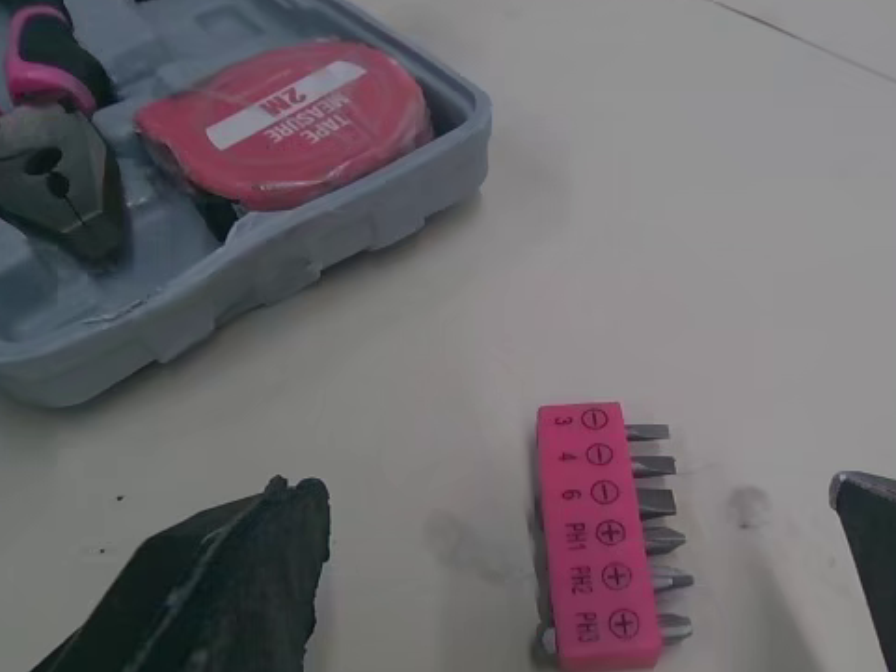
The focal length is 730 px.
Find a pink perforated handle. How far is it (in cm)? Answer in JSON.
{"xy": [598, 572], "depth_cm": 11.6}
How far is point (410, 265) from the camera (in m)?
0.166
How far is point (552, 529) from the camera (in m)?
0.119
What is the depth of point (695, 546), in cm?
12.4
